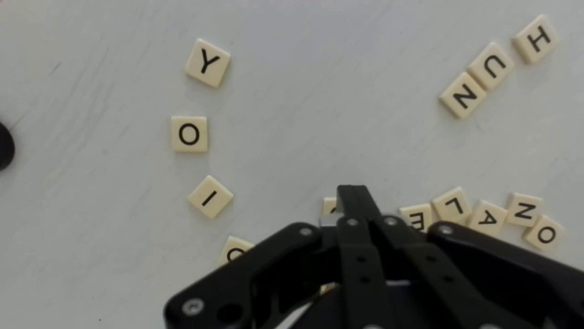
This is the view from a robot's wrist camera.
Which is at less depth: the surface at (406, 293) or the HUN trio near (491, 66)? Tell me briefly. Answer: The nearer one is the surface at (406, 293).
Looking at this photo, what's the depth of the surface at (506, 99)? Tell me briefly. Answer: Roughly 0.192 m.
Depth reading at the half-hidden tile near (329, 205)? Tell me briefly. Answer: The depth is 0.196 m.
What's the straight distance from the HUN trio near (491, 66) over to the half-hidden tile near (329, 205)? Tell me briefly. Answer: Around 0.120 m.
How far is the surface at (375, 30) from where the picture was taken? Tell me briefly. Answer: It's 0.178 m away.
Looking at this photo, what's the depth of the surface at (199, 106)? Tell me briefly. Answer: 0.179 m, roughly.
